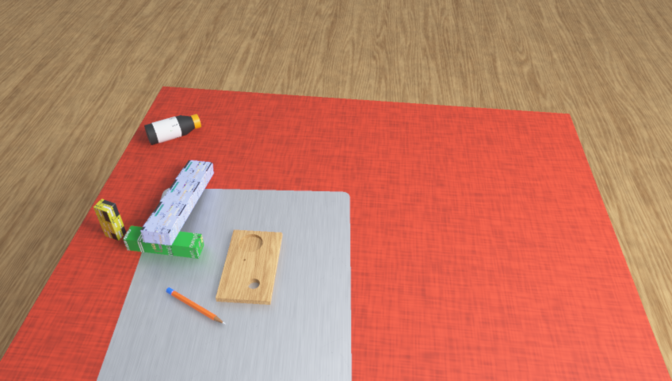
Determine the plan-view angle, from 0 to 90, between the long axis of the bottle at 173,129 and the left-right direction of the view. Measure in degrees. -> 29
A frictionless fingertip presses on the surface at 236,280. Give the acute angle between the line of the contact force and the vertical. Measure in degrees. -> 0
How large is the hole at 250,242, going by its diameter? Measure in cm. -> 4.1
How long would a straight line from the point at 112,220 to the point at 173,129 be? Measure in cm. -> 27.7
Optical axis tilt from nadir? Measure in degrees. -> 46
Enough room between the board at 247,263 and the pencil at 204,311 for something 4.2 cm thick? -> no
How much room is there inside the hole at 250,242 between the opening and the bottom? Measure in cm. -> 0.7
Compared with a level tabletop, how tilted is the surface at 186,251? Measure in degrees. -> 90
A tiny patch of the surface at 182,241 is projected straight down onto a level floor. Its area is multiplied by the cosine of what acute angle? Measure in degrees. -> 1
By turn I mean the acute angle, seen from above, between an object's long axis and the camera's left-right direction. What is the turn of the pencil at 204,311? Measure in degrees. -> 31
